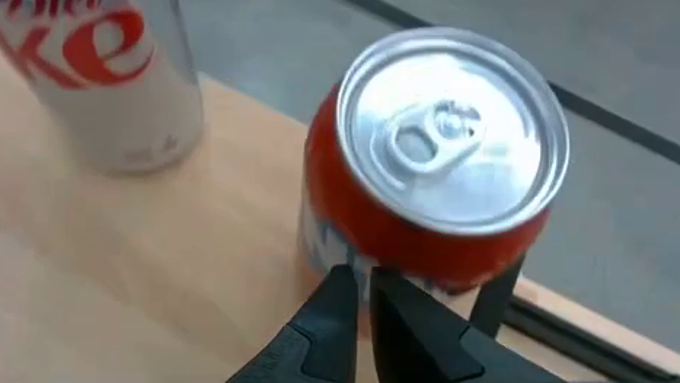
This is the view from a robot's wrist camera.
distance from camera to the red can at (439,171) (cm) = 11.0
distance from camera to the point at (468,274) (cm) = 11.6
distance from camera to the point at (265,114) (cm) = 25.1
